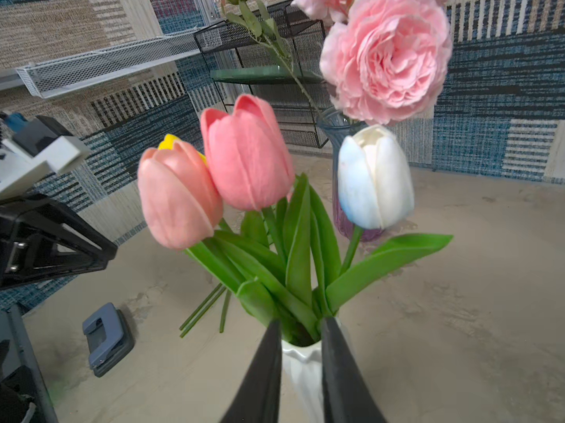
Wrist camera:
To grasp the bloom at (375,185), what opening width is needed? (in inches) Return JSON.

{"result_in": 1.2}

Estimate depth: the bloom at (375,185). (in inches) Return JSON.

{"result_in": 4.3}

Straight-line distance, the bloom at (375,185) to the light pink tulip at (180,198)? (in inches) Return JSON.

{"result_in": 3.1}

